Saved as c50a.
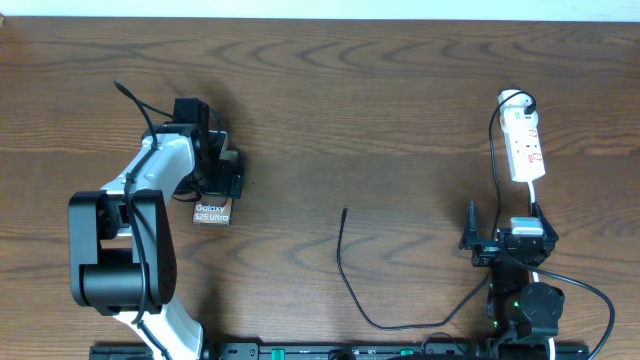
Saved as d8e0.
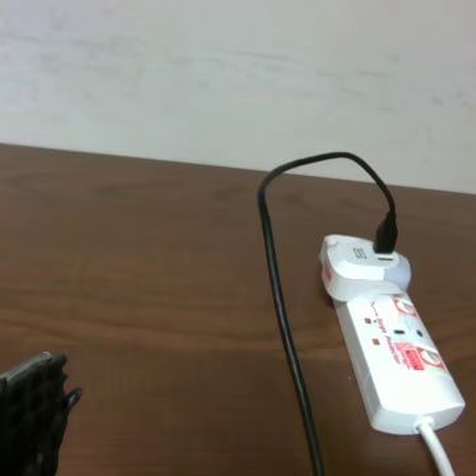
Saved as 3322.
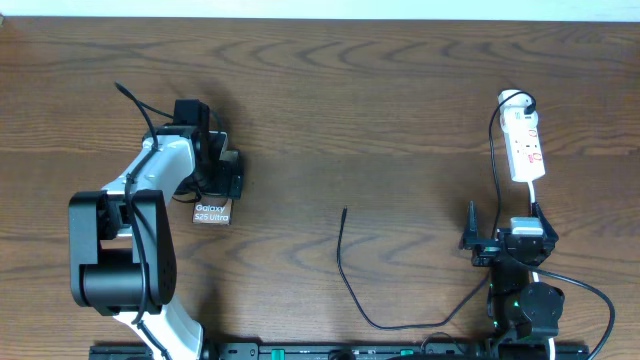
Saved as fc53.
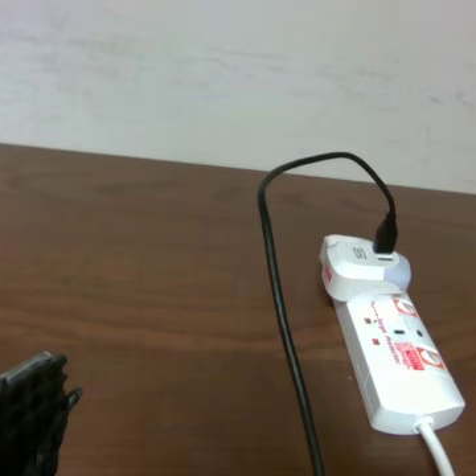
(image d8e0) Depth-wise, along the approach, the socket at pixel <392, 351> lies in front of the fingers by seventeen centimetres.
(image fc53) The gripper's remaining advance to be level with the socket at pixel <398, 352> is seventeen centimetres.
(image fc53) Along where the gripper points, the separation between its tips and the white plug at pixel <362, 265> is twenty-three centimetres.
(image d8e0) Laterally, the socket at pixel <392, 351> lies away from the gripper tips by nine centimetres to the right.
